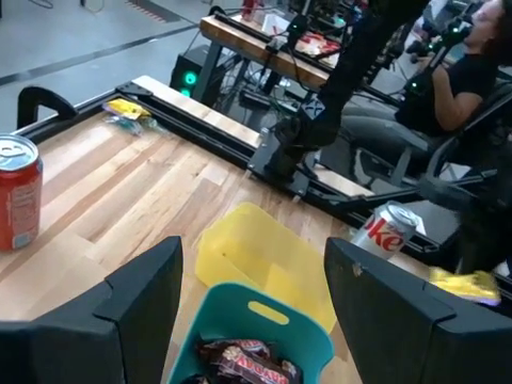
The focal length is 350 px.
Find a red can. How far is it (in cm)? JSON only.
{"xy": [4, 192], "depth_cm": 33.0}
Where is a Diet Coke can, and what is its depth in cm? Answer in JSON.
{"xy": [387, 228], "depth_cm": 53.2}
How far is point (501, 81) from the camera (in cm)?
149.3
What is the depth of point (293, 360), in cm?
38.2
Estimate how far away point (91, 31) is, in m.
3.320
